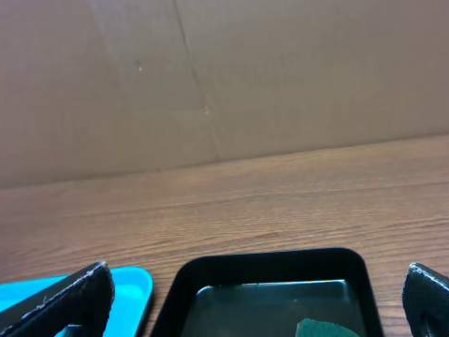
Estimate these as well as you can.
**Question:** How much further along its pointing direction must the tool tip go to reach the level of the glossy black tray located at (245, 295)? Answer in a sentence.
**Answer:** To be level with the glossy black tray located at (245, 295), the gripper must still advance 16.5 centimeters.

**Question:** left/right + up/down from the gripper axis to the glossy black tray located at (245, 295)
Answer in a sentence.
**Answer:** It's 1.3 centimeters left and 18.7 centimeters down in the gripper's frame.

